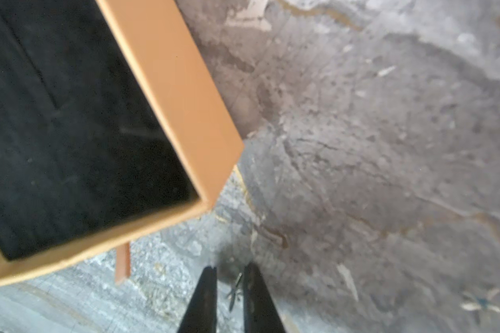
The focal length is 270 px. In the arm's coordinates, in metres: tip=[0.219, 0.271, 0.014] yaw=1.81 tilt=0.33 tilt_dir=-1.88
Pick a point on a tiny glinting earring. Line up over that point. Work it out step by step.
Tiny glinting earring: pixel (234, 291)
Where the gripper would land: (237, 274)
Gap right in the image ≈ -0.001 m
Gap up in the image ≈ -0.008 m
Image right, in the arm's axes = (cos(yaw), sin(yaw)) = (cos(1.81), sin(1.81)) = (-0.237, 0.972)
Image up, in the arm's axes = (-sin(yaw), cos(yaw)) = (-0.972, -0.237)
Move = gap right * image right + gap up * image up = -0.001 * (-0.237, 0.972) + (-0.008) * (-0.972, -0.237) = (0.008, 0.001) m
New position = tip + move = (0.219, 0.271) + (0.008, 0.001) = (0.227, 0.272) m
Distance to move = sqrt(0.008^2 + 0.001^2) = 0.008 m
Lined up before the move (within 0.02 m)? 0.008 < 0.02, so yes
